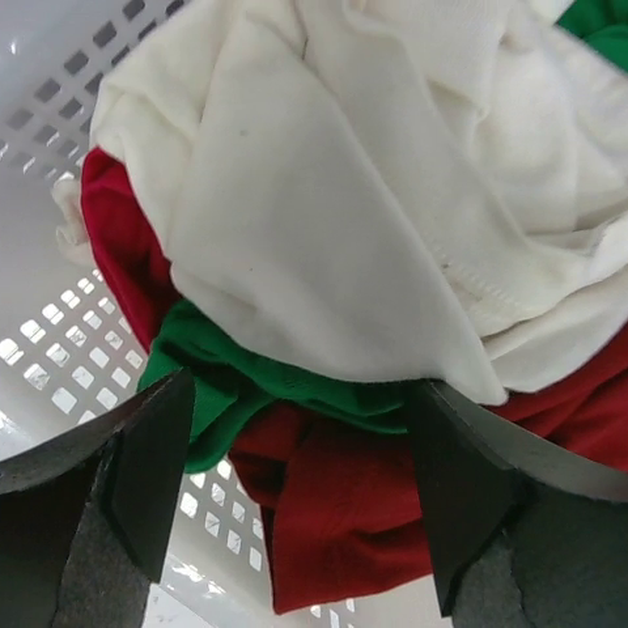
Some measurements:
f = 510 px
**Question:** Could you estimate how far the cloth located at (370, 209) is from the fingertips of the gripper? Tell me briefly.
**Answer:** Around 2.1 inches, I'd say.

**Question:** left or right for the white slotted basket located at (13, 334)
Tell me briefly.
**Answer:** Left.

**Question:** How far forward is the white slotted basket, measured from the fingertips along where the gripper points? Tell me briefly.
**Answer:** Close to 0.4 inches.

